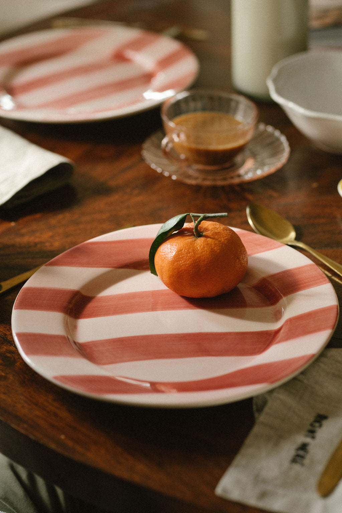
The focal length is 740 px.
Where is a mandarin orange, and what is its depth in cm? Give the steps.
Location: (201, 261)
Opposite edges: (155, 267), (246, 254)
Size in the image = sqrt((246 - 155)^2 + (267 - 254)^2) = 92 px
Actual size: about 6.3 cm
Distance from the camera = focal length * actual size / size in the image = 740 * 6.3 / 92 = 50.7 cm
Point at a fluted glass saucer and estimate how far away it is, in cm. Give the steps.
Location: (241, 166)
Opposite edges: (150, 165), (289, 153)
Size in the image = sqrt((289 - 150)^2 + (165 - 153)^2) = 140 px
Actual size: about 13.5 cm
Distance from the camera = focal length * actual size / size in the image = 740 * 13.5 / 140 = 71.4 cm
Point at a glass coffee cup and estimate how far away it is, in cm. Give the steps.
Location: (207, 128)
Opposite edges: (164, 137), (257, 117)
Size in the image = sqrt((257 - 164)^2 + (137 - 117)^2) = 95 px
Actual size: about 9.3 cm
Distance from the camera = focal length * actual size / size in the image = 740 * 9.3 / 95 = 72.4 cm
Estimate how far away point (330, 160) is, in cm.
71.8
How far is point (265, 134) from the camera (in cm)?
75.2
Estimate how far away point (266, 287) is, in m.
0.527
